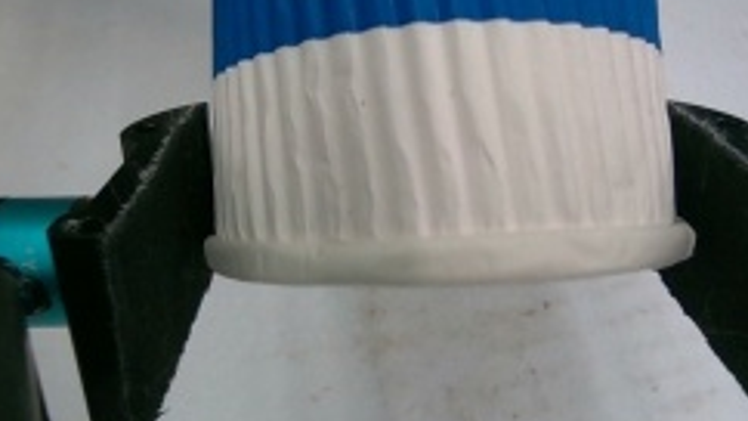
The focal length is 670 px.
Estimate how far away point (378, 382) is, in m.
0.213
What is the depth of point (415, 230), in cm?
7.7
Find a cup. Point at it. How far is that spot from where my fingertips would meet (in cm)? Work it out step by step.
Where the fingertips would meet: at (429, 236), depth ≈ 11.2 cm
Cup: at (443, 153), depth ≈ 7.7 cm
Ahead = object depth − fingertip depth = 7.7 − 11.2 = -3.5 cm
Right of the fingertips ≈ -0.1 cm
Down from the fingertips ≈ -1.2 cm
Total distance = √(ahead² + right² + down²) = √((-3.5)² + (-0.1)² + (-1.2)²) = 3.7 cm
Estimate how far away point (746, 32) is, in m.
0.341
